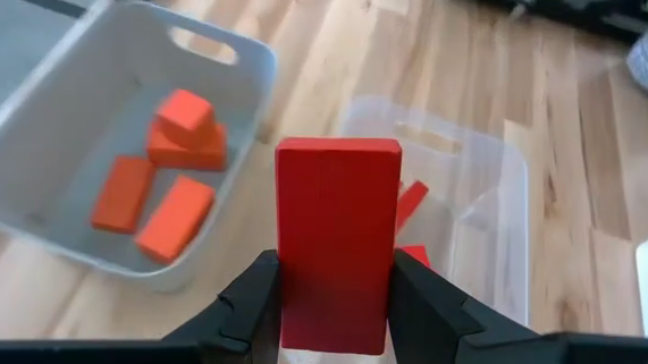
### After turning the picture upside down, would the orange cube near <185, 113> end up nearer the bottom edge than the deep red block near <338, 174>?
yes

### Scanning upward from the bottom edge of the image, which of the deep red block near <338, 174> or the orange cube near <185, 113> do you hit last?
the orange cube

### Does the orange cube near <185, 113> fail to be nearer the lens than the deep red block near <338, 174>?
yes

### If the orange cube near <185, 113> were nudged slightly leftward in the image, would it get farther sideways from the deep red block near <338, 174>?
yes

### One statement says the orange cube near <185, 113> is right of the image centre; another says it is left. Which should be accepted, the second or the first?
the second

